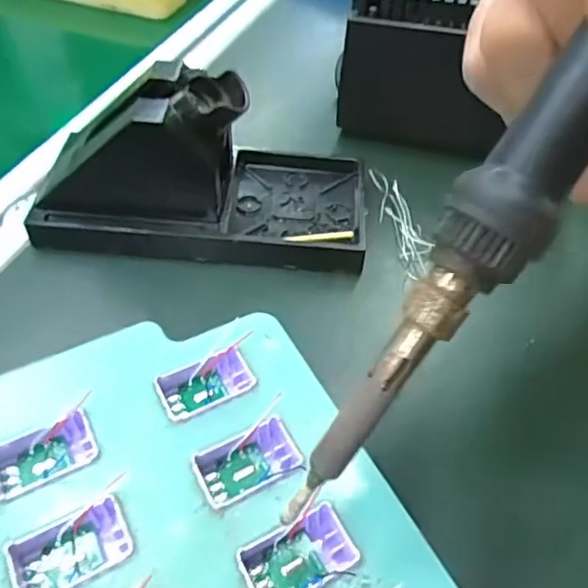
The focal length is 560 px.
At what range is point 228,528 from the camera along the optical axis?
0.164 m

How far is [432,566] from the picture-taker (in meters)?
0.160

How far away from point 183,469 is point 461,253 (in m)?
0.111

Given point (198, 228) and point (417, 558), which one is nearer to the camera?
point (417, 558)

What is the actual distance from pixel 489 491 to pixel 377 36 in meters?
0.226

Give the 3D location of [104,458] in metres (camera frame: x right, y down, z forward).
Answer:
(-0.059, 0.052, 0.176)

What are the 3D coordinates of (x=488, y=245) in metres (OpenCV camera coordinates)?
(0.038, -0.009, 0.110)

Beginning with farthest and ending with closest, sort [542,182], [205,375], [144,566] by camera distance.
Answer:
1. [205,375]
2. [144,566]
3. [542,182]

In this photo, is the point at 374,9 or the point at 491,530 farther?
the point at 374,9

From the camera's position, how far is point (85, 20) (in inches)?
18.75

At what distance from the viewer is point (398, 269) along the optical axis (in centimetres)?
27.4

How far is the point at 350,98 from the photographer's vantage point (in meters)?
0.322

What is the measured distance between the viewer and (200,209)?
0.273 metres

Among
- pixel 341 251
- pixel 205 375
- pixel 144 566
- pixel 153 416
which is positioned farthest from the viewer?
pixel 341 251

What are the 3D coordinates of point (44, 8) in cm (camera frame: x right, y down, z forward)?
(-21.5, -24.6, 48.3)

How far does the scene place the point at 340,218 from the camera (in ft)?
0.939

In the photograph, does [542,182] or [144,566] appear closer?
[542,182]

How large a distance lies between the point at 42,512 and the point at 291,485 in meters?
0.073

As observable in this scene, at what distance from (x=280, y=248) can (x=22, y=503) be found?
0.147m

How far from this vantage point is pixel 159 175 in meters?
0.257

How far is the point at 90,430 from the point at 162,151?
12.2cm

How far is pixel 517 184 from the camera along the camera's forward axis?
0.108 metres
